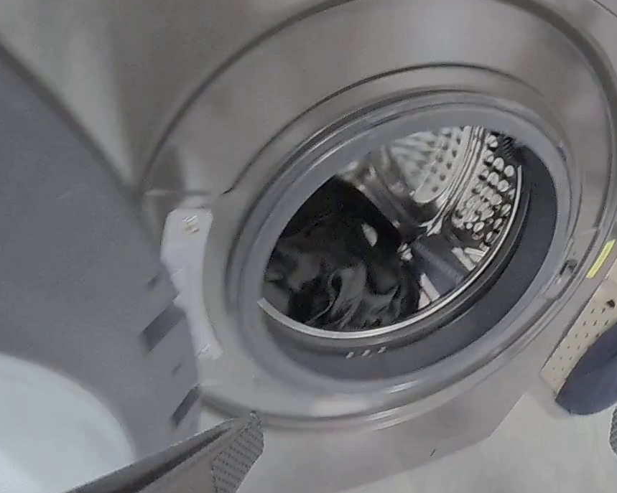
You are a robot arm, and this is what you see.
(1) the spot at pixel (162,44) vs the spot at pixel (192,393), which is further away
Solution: The spot at pixel (192,393) is the more distant one.
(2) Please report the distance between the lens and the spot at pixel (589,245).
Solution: I'd estimate 34.3 centimetres.
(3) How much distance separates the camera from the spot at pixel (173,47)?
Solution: Somewhere near 16.8 centimetres.
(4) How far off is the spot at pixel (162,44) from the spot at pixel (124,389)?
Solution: I get 16.2 centimetres.
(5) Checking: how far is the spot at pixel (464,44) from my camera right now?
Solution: Looks like 19.4 centimetres.
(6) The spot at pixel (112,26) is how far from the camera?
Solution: About 15.6 centimetres from the camera.
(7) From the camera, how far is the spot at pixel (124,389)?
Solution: I'd estimate 17.7 centimetres.
